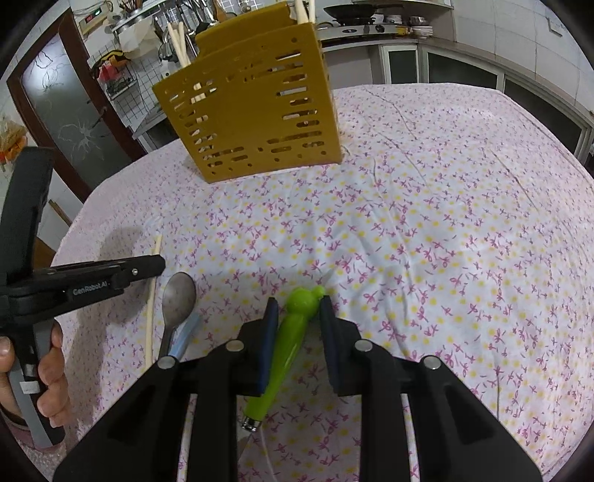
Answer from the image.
What depth would a depth sensor at the camera report for the surface at (282,405)? 9.8cm
The surface at (397,350) is how far from the camera? 10.0cm
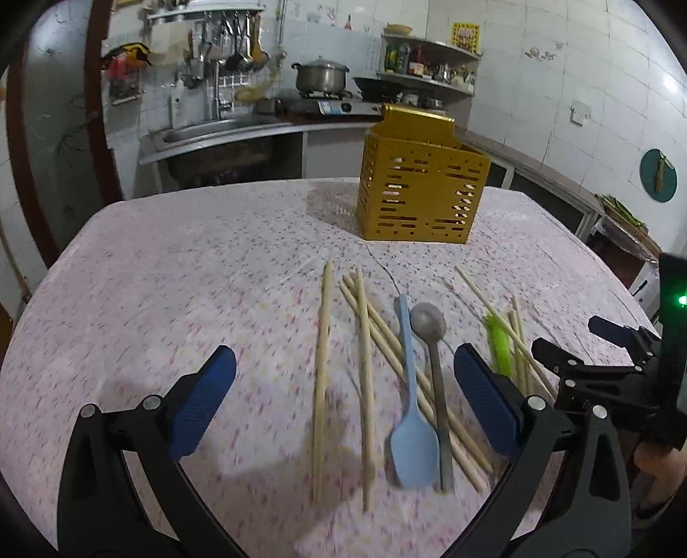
What depth would a depth sensor at the camera report for the surface at (353,119)? 102.0cm
The surface at (311,429) is how far from the camera? 15.2cm
